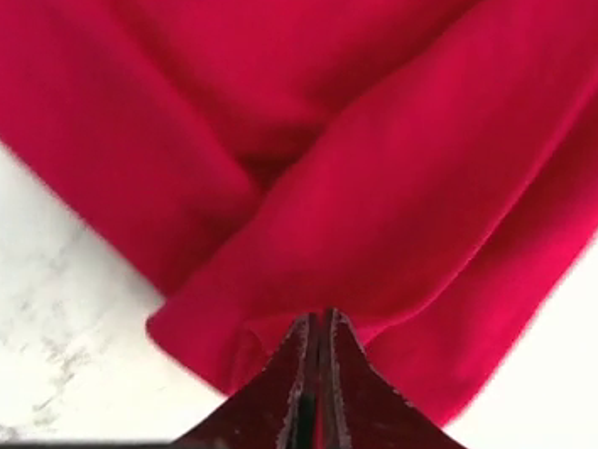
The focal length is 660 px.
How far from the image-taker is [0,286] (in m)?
0.158

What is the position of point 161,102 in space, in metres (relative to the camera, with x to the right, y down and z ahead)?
(-0.031, -0.027, 0.150)

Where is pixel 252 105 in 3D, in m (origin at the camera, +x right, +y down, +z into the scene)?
(-0.011, -0.028, 0.160)

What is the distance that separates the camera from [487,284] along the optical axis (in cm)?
16.1

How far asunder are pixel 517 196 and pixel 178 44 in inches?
3.40

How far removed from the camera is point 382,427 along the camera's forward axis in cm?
8.2

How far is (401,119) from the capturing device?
0.159m

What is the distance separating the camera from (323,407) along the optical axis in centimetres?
9.2

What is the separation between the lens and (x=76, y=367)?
0.172m

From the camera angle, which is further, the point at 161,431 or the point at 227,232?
the point at 161,431

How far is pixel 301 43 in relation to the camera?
15.9cm

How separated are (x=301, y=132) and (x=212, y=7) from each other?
0.036 metres

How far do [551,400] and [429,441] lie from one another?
184 millimetres

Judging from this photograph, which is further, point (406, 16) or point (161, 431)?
point (161, 431)

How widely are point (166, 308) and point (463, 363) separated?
7.5cm

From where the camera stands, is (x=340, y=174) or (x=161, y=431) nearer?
(x=340, y=174)

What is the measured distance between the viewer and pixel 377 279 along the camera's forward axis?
161 mm

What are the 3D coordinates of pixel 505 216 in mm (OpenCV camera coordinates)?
(51, -2, 161)

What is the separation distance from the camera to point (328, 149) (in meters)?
0.160

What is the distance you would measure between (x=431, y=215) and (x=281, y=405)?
3.24 inches

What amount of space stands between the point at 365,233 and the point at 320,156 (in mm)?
22
